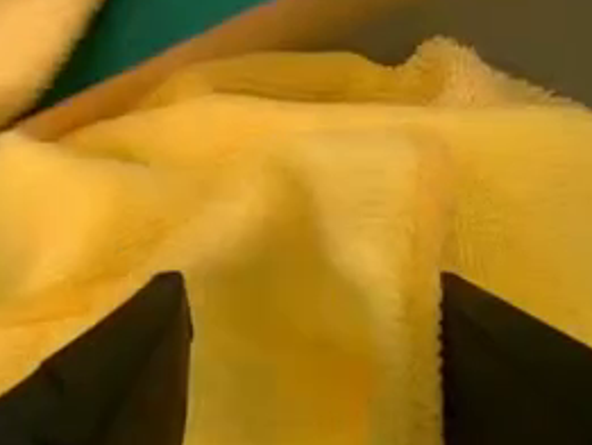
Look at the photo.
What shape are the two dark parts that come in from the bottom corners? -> They are wedge-like, narrowing toward blunt tips.
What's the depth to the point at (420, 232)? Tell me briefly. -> 0.111 metres, roughly.
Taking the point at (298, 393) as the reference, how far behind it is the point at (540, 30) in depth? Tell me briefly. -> Approximately 0.091 metres.
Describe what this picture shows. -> A close, slightly blurry view shows soft yellow towelling bunched up between two dark gripper fingers, with a green area and a dark grey area behind it.
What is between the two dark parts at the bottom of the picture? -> A raised fold of fuzzy yellow cloth is between them.
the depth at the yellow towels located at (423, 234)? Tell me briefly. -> Roughly 0.111 metres.
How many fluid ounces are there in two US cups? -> 16 US fluid ounces
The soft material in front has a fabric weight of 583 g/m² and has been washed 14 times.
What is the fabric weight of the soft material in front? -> Its fabric weight is 583 g/m².
